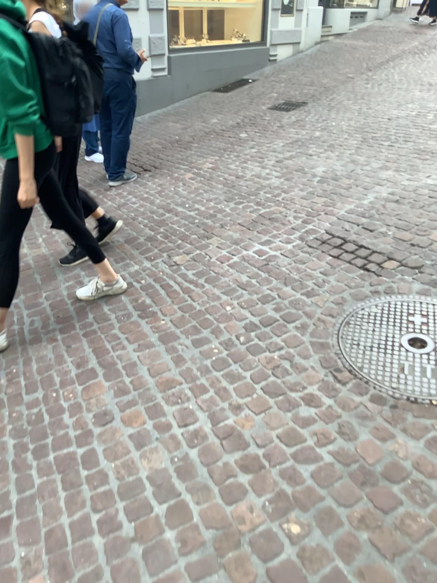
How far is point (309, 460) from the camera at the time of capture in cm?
171

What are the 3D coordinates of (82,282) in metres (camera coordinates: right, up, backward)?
(-0.81, 0.02, -2.87)

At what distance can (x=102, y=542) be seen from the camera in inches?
59.2

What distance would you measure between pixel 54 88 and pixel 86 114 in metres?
0.17

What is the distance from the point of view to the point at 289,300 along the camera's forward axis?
8.50 feet

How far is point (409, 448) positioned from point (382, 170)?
9.71 ft

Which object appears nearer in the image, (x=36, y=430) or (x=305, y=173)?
(x=36, y=430)

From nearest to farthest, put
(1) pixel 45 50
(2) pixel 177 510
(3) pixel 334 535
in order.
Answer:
(3) pixel 334 535 → (2) pixel 177 510 → (1) pixel 45 50

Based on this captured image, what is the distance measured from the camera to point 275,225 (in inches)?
134

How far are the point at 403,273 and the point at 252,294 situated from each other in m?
0.87

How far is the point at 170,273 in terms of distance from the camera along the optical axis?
2.97 metres

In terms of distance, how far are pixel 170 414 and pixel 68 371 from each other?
0.60 meters

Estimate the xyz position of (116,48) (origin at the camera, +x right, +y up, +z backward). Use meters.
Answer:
(-0.84, 1.96, -3.97)

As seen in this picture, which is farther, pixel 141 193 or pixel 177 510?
pixel 141 193

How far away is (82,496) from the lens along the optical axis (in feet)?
5.42

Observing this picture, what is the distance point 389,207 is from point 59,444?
2714mm

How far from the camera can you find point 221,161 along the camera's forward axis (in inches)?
190

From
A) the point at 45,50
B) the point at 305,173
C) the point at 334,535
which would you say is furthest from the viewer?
the point at 305,173

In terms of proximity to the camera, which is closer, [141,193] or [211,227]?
[211,227]

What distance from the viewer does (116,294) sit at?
2.76m

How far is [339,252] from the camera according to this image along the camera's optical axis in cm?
299

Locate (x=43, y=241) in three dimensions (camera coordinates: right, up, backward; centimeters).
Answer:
(-125, 31, -345)

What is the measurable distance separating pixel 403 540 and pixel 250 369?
0.91 m
